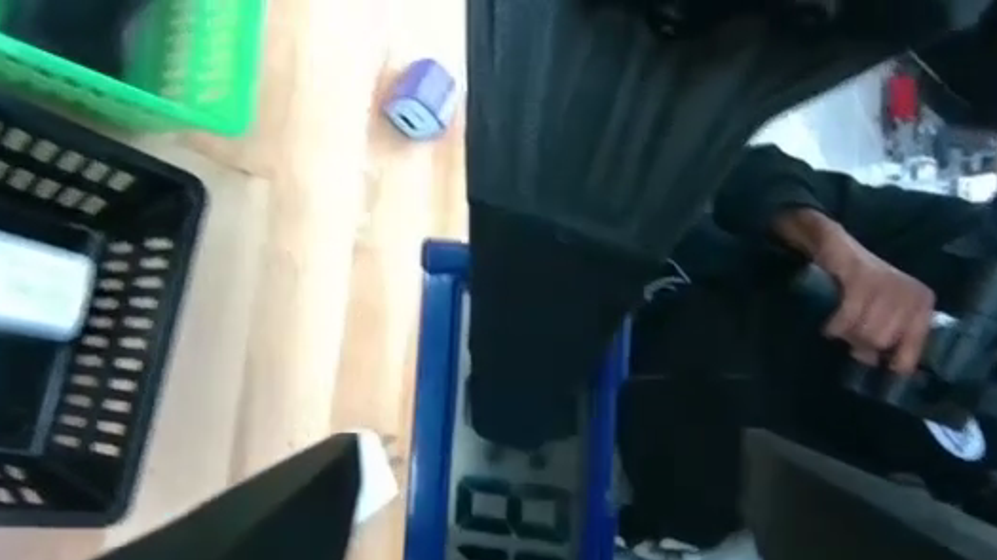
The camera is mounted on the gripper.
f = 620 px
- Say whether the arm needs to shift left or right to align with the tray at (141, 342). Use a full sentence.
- Compared with the jaws, the tray at (141, 342) is off to the left.
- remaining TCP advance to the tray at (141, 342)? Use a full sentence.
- The forward distance from the fingertips along the gripper's pointing direction to the tray at (141, 342) is 3.5 inches.
